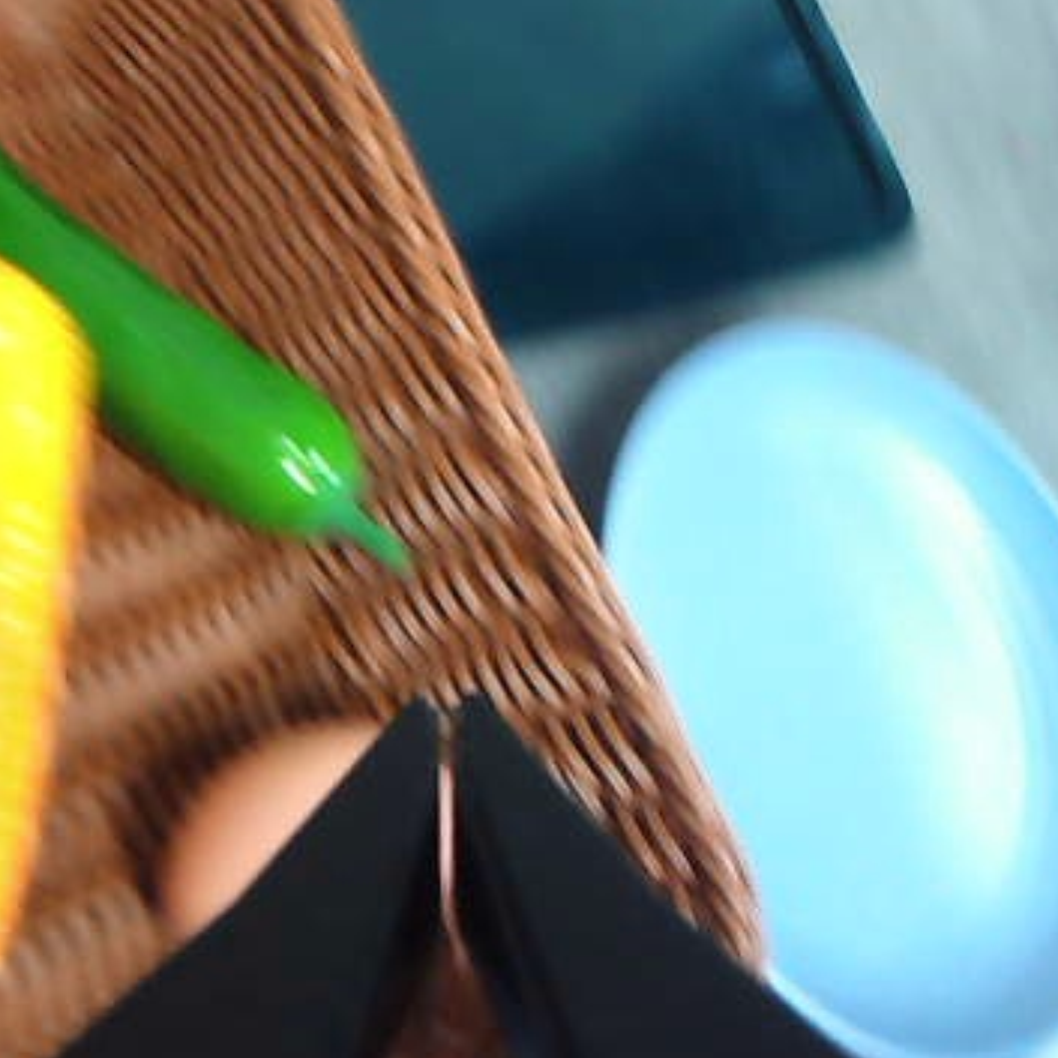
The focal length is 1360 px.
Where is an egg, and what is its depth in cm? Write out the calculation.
Pixel: (268, 792)
Endpoints: (159, 911), (326, 723)
Apparent span = √((326 − 159)² + (911 − 723)²) = 251 px
Physical span ≈ 4.5 cm
Depth = focal length × physical span ÷ apparent span = 1360 × 4.5 ÷ 251 = 24.4 cm
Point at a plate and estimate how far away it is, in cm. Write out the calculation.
Pixel: (882, 627)
Endpoints: (759, 326), (1043, 1042)
Apparent span = √((1043 − 759)² + (1042 − 326)²) = 770 px
Physical span ≈ 21.2 cm
Depth = focal length × physical span ÷ apparent span = 1360 × 21.2 ÷ 770 = 37.4 cm
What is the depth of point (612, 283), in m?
0.404
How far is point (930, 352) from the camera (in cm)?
47.4
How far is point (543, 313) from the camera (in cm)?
38.5
